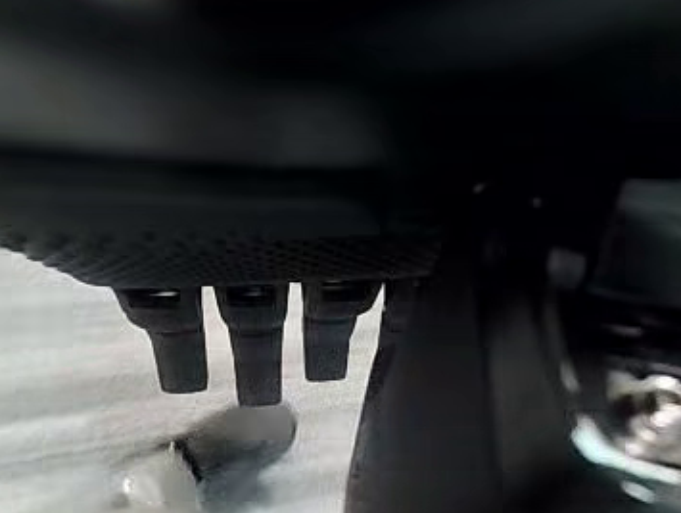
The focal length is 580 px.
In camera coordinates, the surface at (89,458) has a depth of 498 millimetres.
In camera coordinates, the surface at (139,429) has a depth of 520 millimetres.
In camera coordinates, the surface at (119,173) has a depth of 65 millimetres.
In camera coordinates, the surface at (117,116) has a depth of 59 millimetres.
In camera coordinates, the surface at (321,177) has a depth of 63 millimetres.
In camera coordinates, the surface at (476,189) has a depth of 64 millimetres.
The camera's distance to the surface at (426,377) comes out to 60 millimetres.
